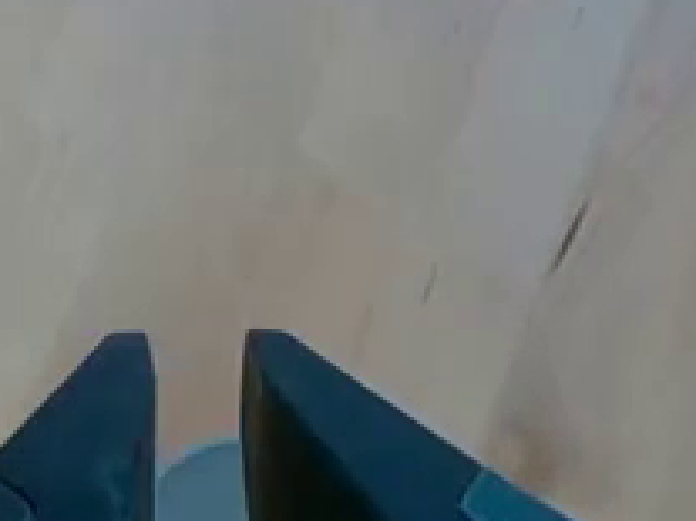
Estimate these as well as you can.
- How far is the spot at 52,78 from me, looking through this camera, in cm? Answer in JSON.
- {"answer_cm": 37.4}
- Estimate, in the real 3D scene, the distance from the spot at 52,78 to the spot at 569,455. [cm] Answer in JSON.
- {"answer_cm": 21.6}
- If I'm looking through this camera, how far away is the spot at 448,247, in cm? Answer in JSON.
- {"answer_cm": 39.2}
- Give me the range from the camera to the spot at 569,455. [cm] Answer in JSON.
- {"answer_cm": 38.8}
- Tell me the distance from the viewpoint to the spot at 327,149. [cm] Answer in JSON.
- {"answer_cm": 39.0}
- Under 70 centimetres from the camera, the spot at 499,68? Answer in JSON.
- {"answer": true}
